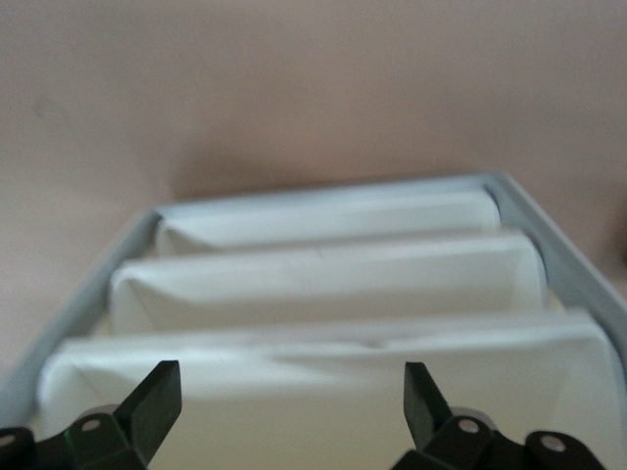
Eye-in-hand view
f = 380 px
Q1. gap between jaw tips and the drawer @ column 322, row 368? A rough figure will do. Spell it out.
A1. Nineteen millimetres

